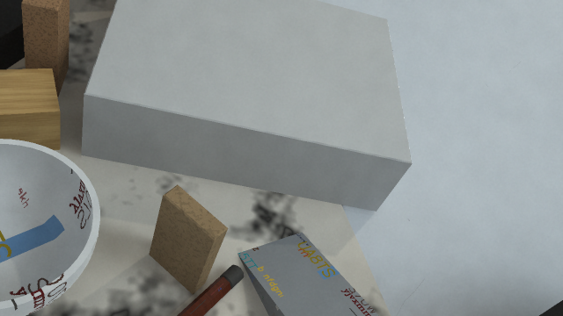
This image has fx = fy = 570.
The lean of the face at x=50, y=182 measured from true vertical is 20°.
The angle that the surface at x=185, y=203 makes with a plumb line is 90°.
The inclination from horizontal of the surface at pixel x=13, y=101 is 0°.
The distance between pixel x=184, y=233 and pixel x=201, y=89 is 100 millimetres.
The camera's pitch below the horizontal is 47°.
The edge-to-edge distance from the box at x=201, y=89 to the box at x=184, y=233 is 56 millimetres.
